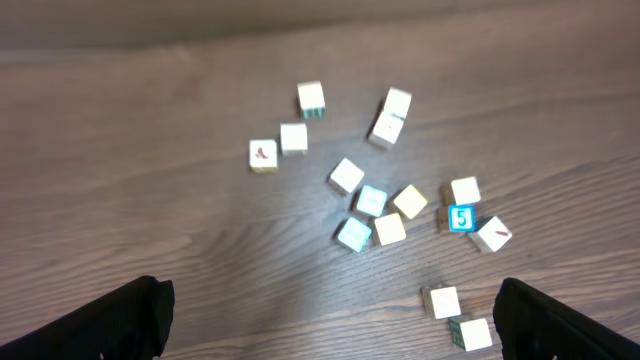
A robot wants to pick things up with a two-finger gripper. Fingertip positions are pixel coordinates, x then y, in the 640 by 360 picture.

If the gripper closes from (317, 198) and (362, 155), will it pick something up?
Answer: Yes

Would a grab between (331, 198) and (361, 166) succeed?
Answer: Yes

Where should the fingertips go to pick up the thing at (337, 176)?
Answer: [[320, 194], [366, 163]]

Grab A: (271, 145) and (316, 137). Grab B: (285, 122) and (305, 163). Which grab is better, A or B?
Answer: B

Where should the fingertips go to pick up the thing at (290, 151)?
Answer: [[291, 121], [298, 166]]

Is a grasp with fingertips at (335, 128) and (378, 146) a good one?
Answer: No

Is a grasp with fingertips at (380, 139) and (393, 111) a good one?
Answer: No

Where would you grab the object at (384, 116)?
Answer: [[370, 114], [405, 130]]

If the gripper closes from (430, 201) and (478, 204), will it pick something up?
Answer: Yes

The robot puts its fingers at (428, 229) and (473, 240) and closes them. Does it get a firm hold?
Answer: No

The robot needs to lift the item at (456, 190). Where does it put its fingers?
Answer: [[432, 201], [477, 212]]

